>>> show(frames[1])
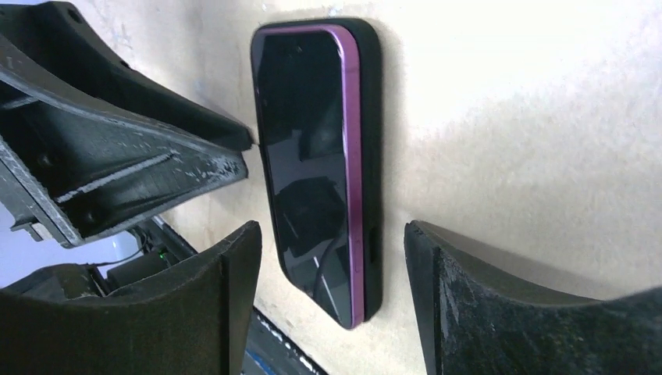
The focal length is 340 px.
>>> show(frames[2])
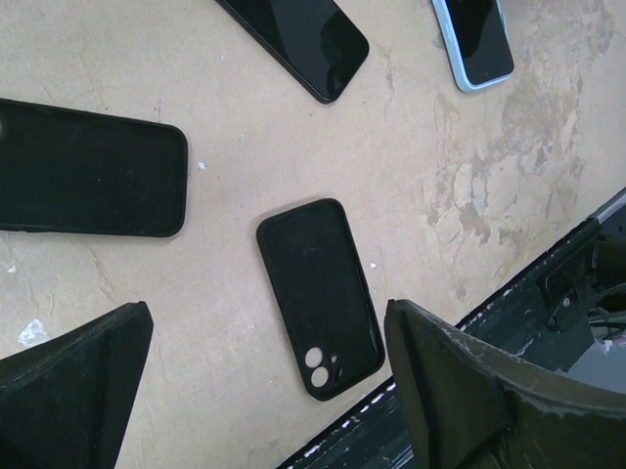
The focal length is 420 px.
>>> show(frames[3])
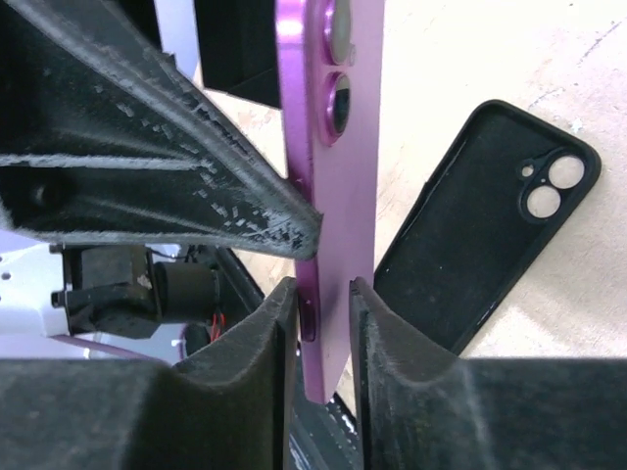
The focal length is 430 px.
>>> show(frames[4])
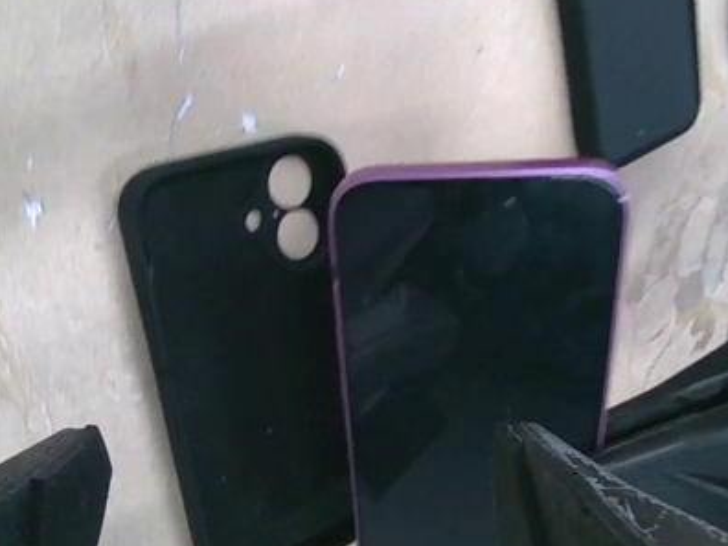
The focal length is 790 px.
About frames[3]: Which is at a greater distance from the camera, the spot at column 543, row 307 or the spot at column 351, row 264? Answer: spot at column 543, row 307
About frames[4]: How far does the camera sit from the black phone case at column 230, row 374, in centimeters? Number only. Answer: 25.6
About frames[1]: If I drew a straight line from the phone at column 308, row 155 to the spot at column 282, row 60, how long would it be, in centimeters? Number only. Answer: 4.2
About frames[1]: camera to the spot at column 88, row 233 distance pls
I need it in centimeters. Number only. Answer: 15.5
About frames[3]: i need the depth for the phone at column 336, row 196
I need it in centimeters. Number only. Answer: 12.6
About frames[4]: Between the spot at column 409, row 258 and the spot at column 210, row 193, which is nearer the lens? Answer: spot at column 409, row 258
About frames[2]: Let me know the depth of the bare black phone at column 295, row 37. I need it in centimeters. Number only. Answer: 32.3
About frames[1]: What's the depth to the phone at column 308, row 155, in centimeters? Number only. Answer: 15.4
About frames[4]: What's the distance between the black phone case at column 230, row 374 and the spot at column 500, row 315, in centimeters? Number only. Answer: 9.8
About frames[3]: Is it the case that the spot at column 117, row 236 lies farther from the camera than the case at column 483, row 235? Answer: no
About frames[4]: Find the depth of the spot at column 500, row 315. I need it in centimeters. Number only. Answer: 20.0
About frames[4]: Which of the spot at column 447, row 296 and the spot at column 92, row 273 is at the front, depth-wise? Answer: spot at column 447, row 296
